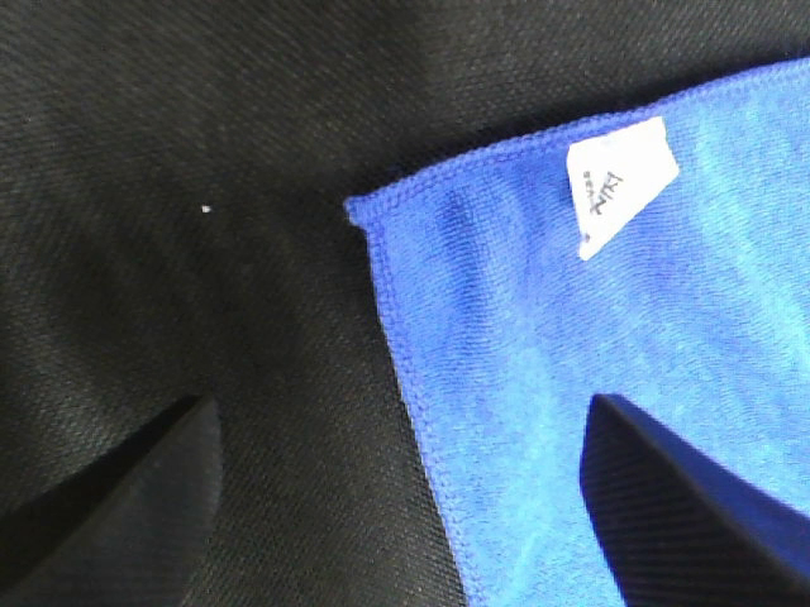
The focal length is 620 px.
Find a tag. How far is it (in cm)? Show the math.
Pixel: (620, 170)
Endpoints: (574, 203), (678, 170)
Span in pixels = √((678 − 574)² + (203 − 170)²) = 109 px
True span ≈ 2.9 cm
Depth = focal length × true span ÷ span in pixels = 620 × 2.9 ÷ 109 = 16.5 cm
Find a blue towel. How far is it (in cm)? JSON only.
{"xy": [508, 329], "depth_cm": 16.3}
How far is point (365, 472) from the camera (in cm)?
16.6
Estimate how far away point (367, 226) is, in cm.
14.4
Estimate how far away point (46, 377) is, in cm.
14.0
